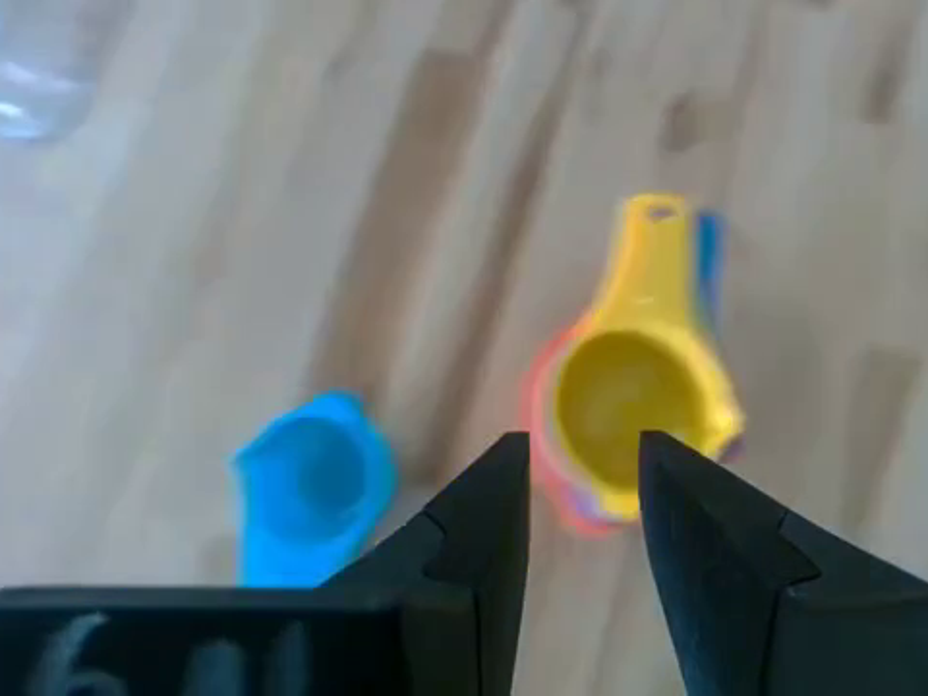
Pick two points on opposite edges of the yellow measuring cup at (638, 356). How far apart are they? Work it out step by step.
Actual size ≈ 6.4 cm
Edges: (558, 376), (712, 339)
Size in pixels = √((712 − 558)² + (376 − 339)²) = 158 px
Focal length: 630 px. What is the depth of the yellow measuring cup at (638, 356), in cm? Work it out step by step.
Distance = focal length × actual size ÷ size in pixels = 630 × 6.4 ÷ 158 = 25.5 cm
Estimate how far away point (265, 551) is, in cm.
26.8
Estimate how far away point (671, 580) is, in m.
0.089
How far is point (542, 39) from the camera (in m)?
0.352
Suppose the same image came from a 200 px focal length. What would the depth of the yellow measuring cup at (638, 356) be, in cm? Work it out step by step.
Distance = focal length × actual size ÷ size in pixels = 200 × 6.4 ÷ 158 = 8.1 cm
